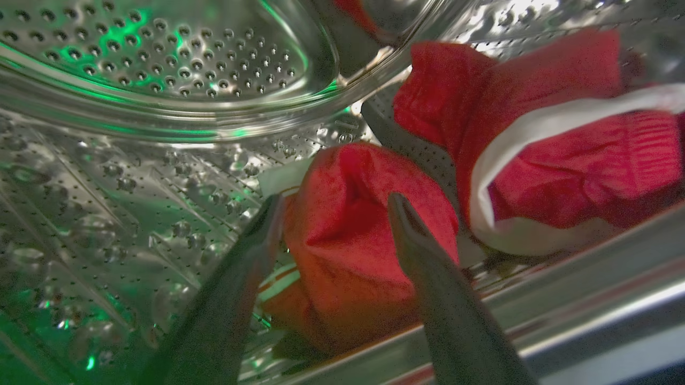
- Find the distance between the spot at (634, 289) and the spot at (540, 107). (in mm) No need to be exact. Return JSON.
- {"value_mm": 109}
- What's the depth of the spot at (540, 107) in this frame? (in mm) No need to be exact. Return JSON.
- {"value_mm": 163}
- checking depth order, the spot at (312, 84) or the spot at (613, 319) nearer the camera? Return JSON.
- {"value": "spot at (613, 319)"}
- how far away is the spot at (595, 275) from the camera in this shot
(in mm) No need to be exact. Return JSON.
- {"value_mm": 121}
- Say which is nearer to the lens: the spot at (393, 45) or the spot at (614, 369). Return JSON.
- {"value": "spot at (614, 369)"}
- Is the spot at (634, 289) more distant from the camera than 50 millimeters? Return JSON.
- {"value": true}
